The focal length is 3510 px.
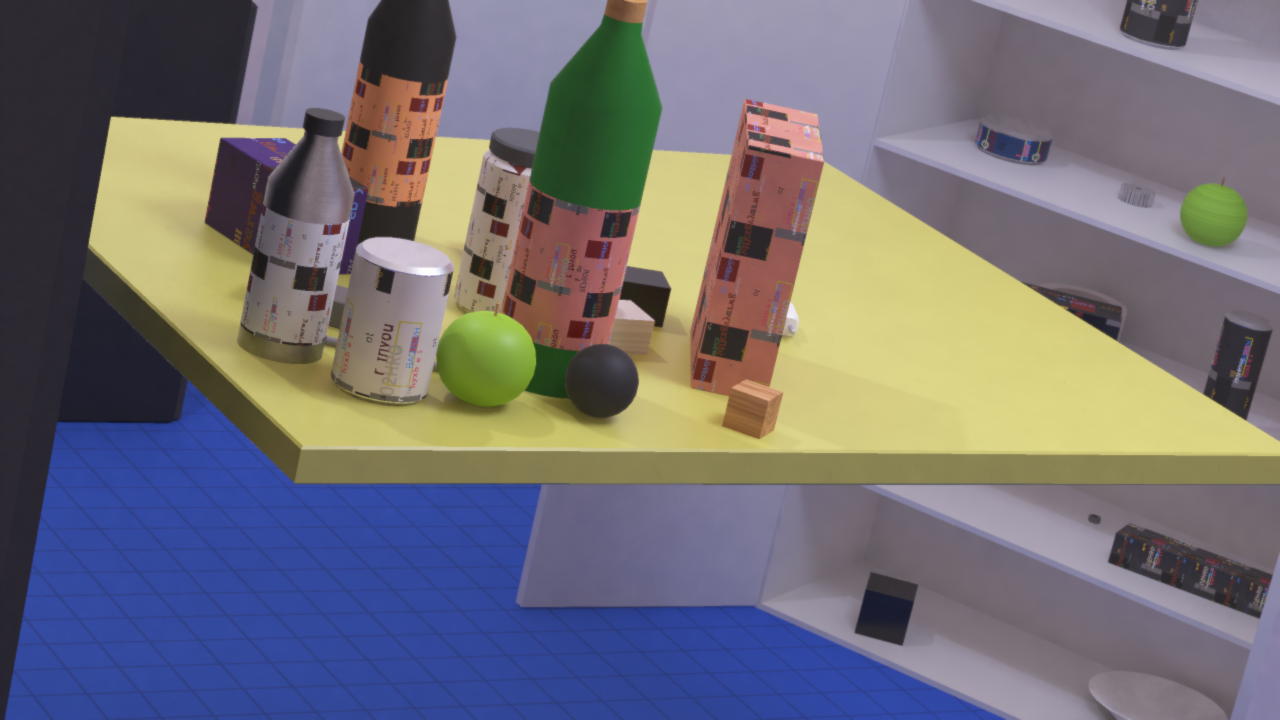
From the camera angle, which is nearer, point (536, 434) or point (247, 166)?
point (536, 434)

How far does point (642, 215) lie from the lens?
10.684 ft

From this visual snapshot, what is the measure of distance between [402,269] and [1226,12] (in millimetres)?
1675

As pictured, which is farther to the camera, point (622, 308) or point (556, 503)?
point (556, 503)

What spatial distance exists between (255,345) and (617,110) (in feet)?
1.070

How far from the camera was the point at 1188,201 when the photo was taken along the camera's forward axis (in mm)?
3813

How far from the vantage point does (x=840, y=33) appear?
12.764 ft

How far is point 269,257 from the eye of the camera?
2629 mm

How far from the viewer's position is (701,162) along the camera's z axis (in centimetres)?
348.8

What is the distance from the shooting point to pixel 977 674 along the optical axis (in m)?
4.076

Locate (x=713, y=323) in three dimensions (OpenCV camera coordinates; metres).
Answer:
(0.058, -0.029, 2.787)

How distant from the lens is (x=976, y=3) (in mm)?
4063

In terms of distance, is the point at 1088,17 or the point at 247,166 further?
the point at 1088,17

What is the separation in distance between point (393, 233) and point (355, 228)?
100 mm

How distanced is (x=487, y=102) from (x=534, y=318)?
2.799 m

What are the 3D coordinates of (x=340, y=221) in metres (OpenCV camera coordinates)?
(-0.225, -0.104, 2.629)

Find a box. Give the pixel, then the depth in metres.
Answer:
(755, 247), 2.767 metres

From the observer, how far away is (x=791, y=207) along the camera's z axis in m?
2.757

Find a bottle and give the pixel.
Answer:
(584, 196)
